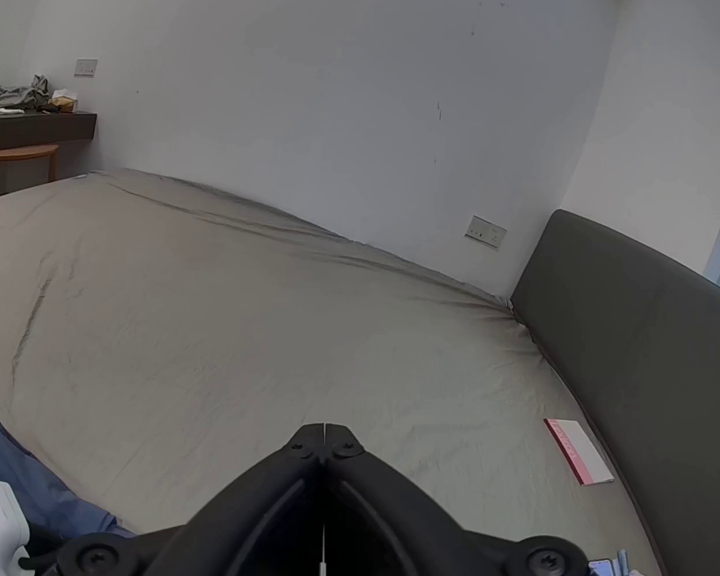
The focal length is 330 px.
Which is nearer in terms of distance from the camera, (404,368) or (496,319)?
(404,368)

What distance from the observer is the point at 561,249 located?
1.165 metres

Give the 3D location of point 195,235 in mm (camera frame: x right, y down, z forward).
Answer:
(-493, -159, 894)

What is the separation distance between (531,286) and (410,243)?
1.867ft

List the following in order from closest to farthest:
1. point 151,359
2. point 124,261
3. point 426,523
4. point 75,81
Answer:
point 426,523 → point 151,359 → point 124,261 → point 75,81

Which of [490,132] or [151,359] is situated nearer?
[151,359]

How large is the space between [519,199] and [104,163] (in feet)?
6.723

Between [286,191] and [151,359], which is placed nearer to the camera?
[151,359]

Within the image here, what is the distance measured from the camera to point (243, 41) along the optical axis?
1073 millimetres

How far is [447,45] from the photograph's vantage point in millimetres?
1076

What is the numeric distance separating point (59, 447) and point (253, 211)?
1134mm

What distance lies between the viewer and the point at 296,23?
104.7 centimetres

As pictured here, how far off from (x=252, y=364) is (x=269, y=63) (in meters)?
1.235

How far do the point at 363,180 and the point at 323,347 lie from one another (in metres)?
0.878

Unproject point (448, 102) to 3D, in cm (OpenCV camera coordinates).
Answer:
(37.6, -75.3, 117.8)

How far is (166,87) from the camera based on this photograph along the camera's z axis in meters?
1.139

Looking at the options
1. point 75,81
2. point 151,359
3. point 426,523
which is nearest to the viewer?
point 426,523

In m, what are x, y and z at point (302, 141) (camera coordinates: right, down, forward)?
(-0.231, -0.611, 1.257)

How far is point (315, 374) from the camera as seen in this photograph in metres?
0.581

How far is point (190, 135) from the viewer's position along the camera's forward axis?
1.236m

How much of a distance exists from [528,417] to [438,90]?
1207mm

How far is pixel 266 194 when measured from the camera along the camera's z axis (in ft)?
4.421

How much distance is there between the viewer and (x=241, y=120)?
4.001 feet
